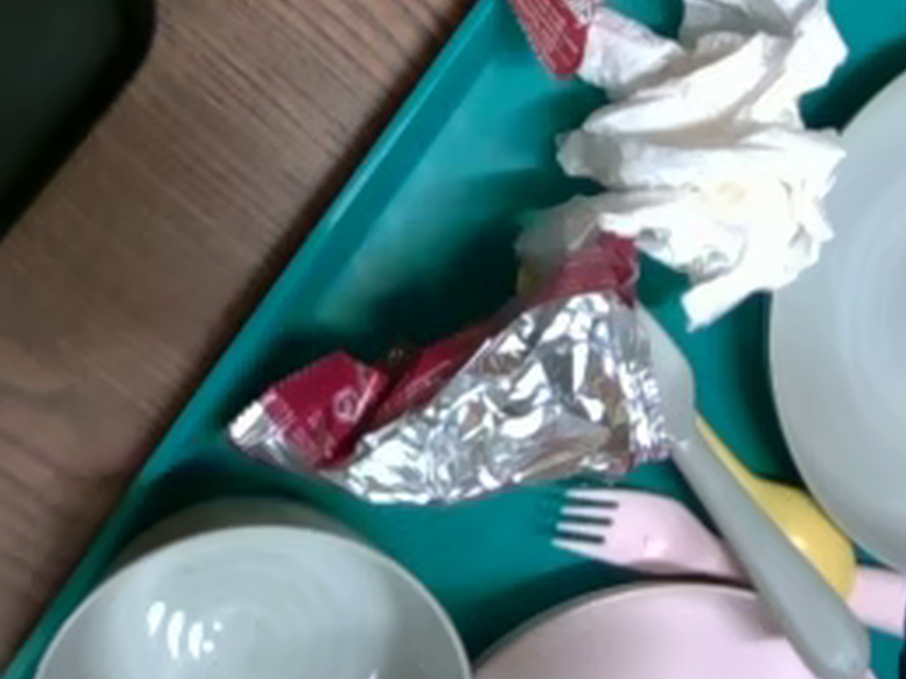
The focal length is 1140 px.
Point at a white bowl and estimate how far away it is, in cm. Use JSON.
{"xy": [253, 666], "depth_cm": 34.9}
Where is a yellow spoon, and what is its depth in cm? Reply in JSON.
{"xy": [781, 498], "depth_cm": 36.1}
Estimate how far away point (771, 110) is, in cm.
31.5
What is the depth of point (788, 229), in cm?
32.2
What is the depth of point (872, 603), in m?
0.380
